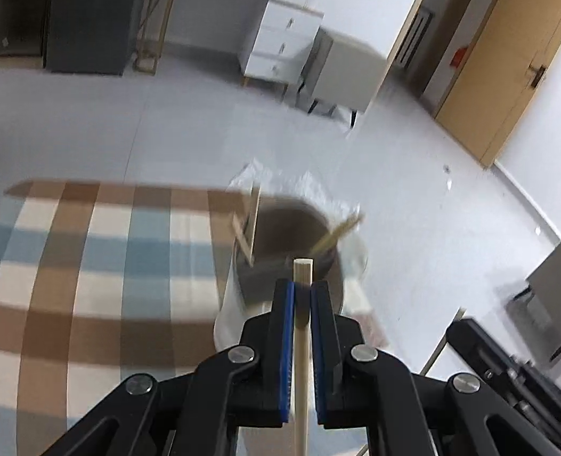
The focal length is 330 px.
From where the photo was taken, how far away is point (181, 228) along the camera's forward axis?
0.484 meters

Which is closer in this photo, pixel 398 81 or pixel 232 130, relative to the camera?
pixel 232 130

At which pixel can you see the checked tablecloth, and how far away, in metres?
(87, 284), 0.365 metres

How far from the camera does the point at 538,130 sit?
76.85 inches

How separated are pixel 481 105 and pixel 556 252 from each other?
1901 millimetres

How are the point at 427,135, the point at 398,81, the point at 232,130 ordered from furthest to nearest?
the point at 398,81, the point at 427,135, the point at 232,130

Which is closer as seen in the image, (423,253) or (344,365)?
(344,365)

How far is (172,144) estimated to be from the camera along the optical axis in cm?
123.8

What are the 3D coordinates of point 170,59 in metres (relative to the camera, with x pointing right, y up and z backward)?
(-0.734, 1.080, -1.855)

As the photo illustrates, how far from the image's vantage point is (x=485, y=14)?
2.185m

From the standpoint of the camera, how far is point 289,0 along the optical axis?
147.3 cm

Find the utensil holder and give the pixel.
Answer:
(285, 266)

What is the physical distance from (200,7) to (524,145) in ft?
8.815

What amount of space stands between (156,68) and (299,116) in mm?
915

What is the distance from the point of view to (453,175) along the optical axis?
1978 mm

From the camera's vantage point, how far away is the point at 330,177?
141.7 cm

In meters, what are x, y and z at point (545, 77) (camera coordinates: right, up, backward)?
(2.121, 1.184, -1.785)

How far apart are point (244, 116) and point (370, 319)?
1.354 m

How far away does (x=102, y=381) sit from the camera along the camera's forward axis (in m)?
0.291
